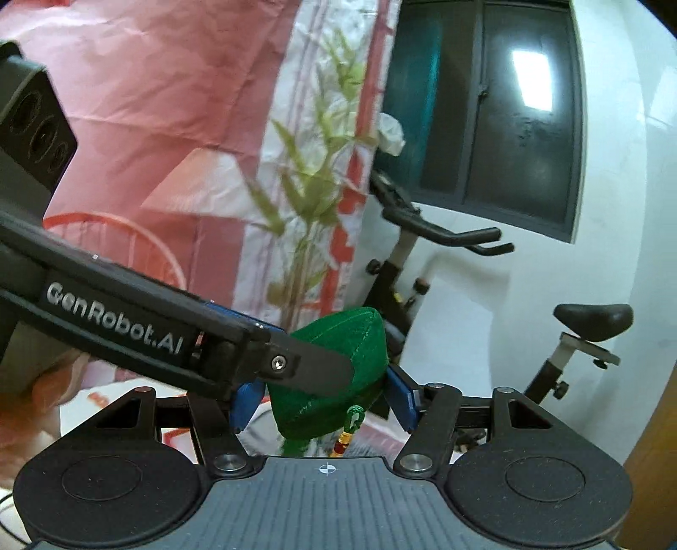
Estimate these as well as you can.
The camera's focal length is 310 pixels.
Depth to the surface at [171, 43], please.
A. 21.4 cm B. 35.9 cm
B. 35.9 cm
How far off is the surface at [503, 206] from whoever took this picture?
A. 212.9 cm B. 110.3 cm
B. 110.3 cm
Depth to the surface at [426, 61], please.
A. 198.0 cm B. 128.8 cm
B. 128.8 cm
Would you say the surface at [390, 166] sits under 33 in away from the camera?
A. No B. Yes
A. No
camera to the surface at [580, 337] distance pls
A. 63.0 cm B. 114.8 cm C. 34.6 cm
A. 63.0 cm
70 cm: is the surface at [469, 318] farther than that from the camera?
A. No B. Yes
B. Yes
